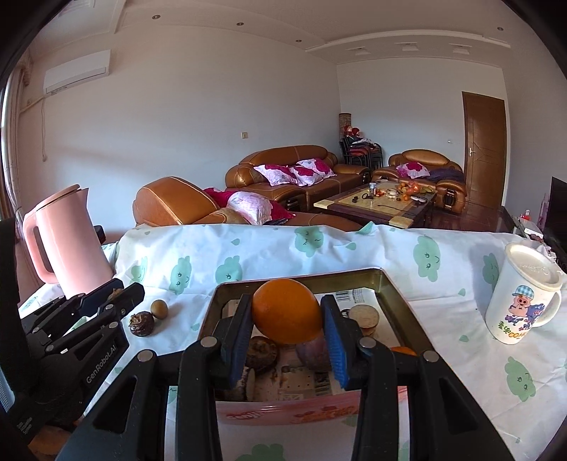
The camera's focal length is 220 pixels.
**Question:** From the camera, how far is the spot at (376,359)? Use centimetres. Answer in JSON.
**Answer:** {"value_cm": 6.5}

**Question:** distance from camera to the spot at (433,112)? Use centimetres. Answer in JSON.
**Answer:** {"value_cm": 273.0}

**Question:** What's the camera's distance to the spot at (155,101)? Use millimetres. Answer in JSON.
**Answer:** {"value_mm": 1666}

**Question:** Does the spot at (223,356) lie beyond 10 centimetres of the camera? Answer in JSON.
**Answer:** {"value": false}

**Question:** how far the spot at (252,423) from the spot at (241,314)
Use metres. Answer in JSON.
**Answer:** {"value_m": 0.116}

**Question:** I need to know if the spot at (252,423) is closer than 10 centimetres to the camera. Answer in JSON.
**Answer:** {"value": false}

